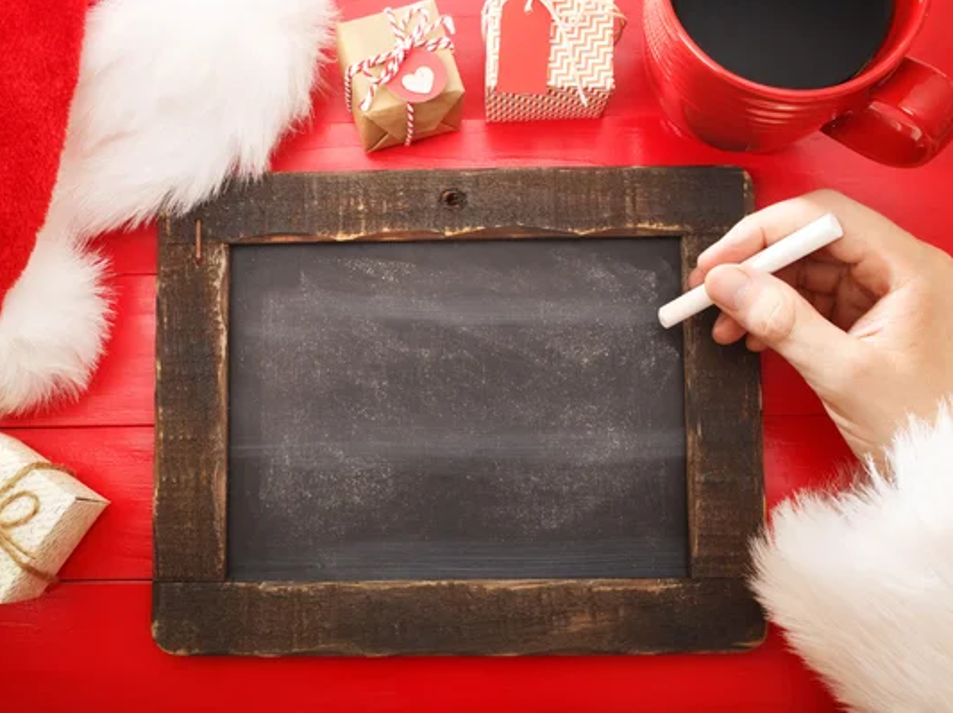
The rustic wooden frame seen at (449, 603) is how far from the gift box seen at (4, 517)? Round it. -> They're about 18 cm apart.
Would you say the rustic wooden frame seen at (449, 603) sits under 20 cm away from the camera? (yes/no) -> no
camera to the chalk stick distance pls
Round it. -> Its depth is about 43 cm.
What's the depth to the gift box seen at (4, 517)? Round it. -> Somewhere near 45 cm.
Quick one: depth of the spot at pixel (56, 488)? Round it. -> I'd estimate 45 cm.
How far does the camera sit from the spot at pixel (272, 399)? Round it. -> The depth is 46 cm.
